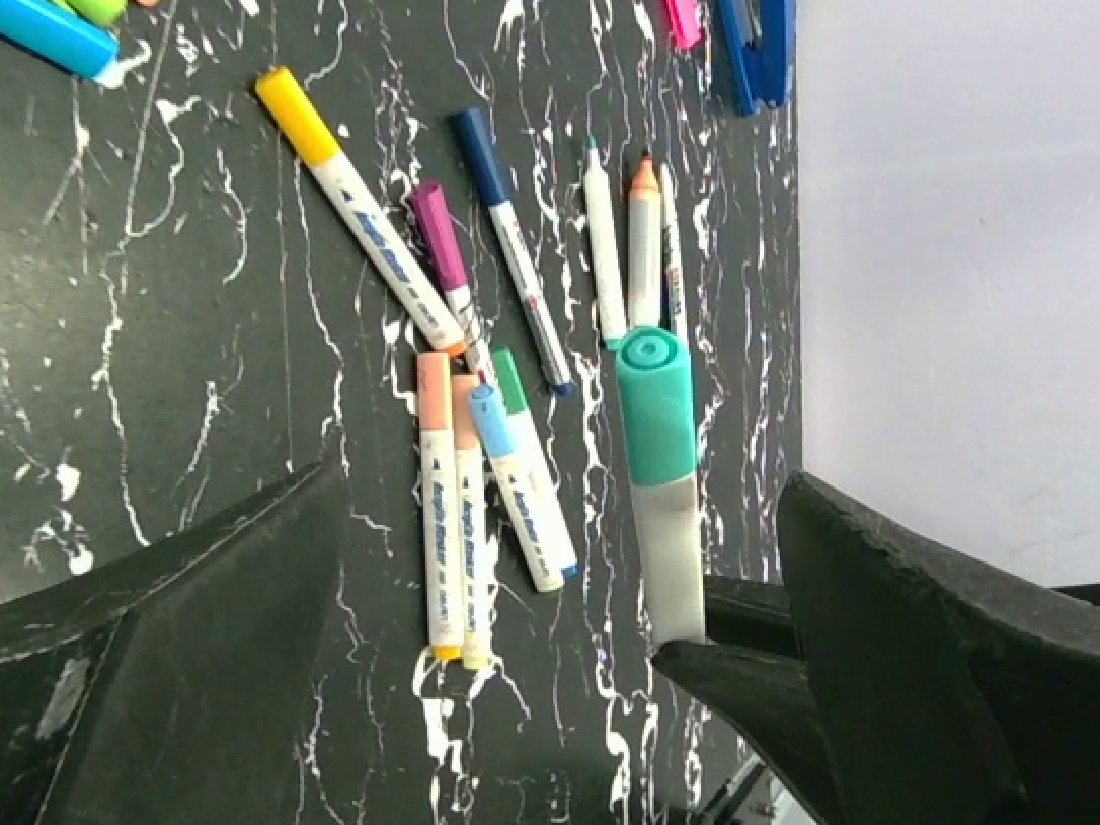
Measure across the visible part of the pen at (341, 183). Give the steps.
Real span: about 12.1 cm
Edges: (267, 73), (457, 353)
Span in pixels = sqrt((457 - 267)^2 + (353 - 73)^2) = 338 px
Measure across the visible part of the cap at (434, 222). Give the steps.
Real span: about 4.2 cm
Edges: (420, 184), (459, 287)
Span in pixels = sqrt((459 - 420)^2 + (287 - 184)^2) = 110 px
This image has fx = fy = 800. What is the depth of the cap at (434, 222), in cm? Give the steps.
Distance from the camera = focal length * real span / span in pixels = 800 * 4.2 / 110 = 30.5 cm
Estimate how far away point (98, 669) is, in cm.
7.2
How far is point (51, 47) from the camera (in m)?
0.19
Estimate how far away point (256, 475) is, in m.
0.25
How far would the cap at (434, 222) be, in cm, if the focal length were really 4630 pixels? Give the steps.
Distance from the camera = focal length * real span / span in pixels = 4630 * 4.2 / 110 = 176.8 cm
